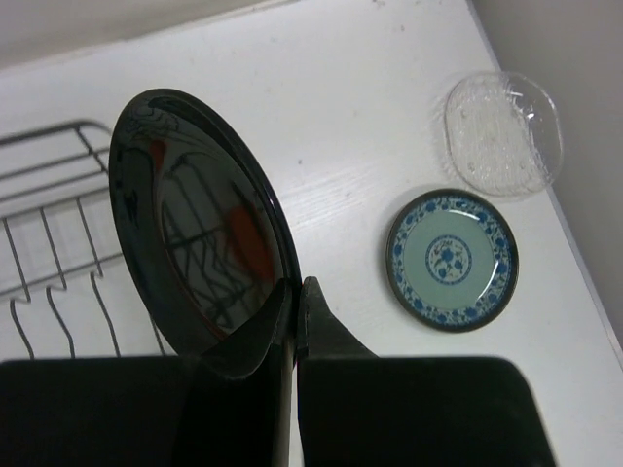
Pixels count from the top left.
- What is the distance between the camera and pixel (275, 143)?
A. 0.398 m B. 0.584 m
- A
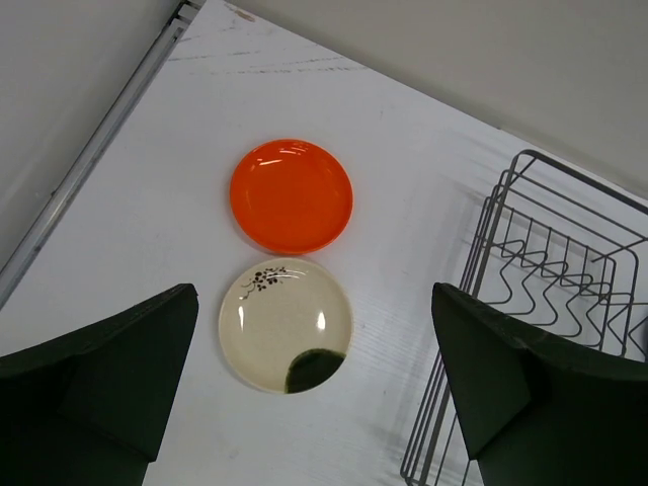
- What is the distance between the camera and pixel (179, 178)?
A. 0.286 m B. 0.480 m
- B
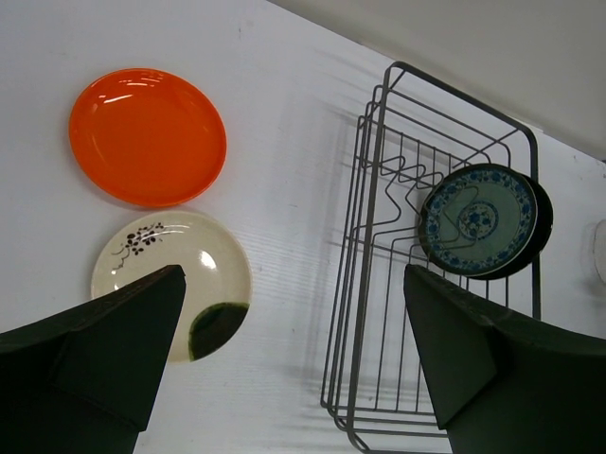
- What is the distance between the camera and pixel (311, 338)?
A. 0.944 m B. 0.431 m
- B
